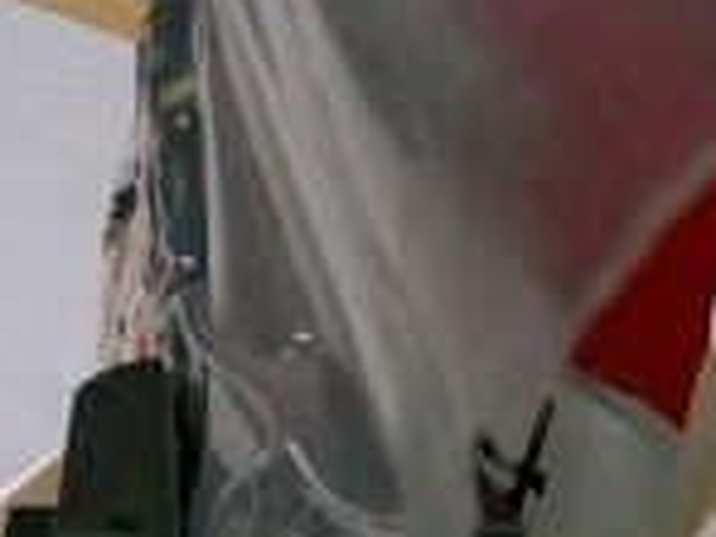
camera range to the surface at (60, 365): 364 millimeters
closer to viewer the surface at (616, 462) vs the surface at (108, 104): The surface at (616, 462)
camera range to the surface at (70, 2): 587 millimeters
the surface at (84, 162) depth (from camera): 459 millimeters
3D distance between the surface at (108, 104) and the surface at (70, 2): 124 millimeters
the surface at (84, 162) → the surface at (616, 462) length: 326 millimeters
